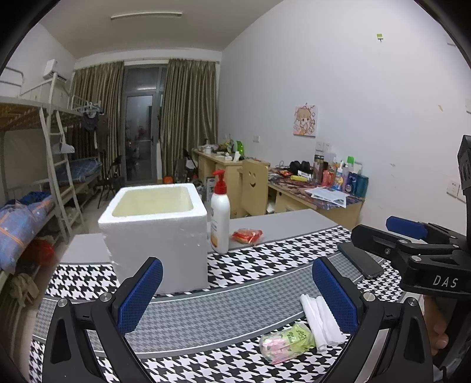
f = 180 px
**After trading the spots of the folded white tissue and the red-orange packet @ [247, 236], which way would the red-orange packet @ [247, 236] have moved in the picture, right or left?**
right

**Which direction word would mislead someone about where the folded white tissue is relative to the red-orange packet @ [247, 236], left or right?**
left

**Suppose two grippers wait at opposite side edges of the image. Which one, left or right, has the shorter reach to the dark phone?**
right

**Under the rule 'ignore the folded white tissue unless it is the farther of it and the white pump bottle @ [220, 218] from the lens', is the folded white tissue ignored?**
yes

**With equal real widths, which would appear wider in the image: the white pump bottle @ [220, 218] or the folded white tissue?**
the folded white tissue

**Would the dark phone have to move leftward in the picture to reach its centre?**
yes

